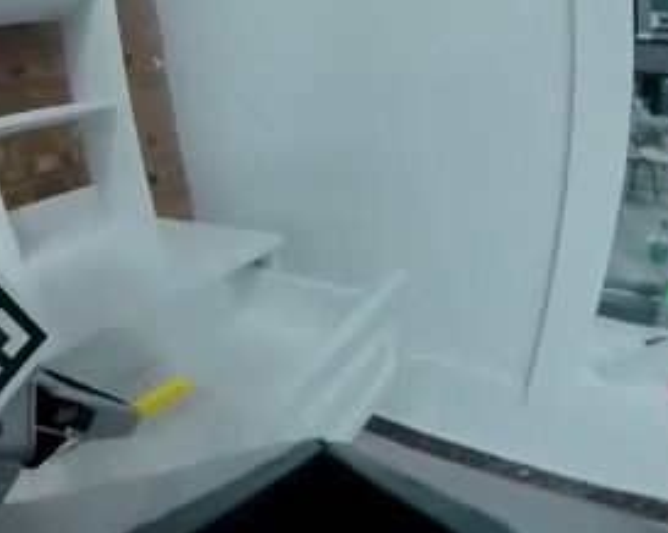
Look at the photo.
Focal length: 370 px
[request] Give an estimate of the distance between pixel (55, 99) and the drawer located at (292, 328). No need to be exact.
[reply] The distance is about 81 cm.
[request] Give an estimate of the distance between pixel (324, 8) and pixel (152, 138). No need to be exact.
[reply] The distance is about 63 cm.
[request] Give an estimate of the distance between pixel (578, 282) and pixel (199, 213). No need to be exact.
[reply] The distance is about 102 cm.
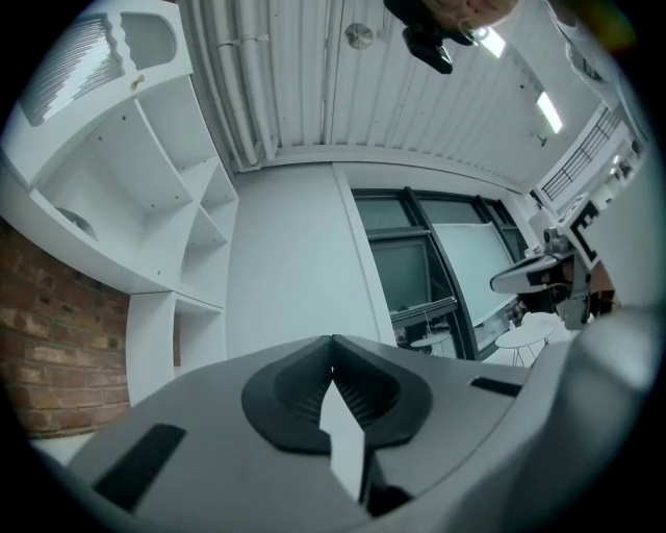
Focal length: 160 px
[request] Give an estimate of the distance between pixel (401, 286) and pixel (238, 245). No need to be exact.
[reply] The distance is about 145 cm.
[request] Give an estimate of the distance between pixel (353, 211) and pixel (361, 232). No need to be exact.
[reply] The distance is about 21 cm.
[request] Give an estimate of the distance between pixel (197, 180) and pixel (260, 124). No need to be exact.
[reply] The distance is about 74 cm.
